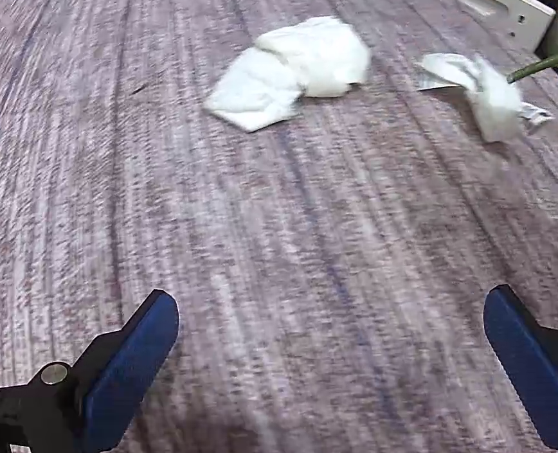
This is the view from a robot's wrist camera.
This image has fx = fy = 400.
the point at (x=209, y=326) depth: 14 centimetres
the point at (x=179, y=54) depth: 22 centimetres
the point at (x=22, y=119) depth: 18 centimetres
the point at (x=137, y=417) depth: 12 centimetres
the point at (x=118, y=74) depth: 21 centimetres
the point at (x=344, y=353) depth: 14 centimetres
